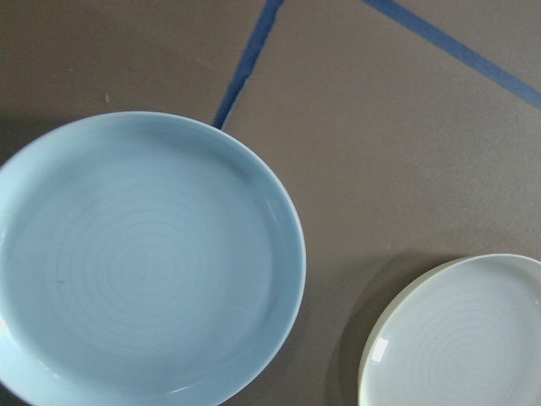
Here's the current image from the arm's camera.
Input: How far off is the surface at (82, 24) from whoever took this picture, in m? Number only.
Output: 0.215
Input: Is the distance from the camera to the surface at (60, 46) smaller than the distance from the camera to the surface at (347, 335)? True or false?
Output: True.
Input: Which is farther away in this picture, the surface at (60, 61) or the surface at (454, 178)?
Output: surface at (454, 178)
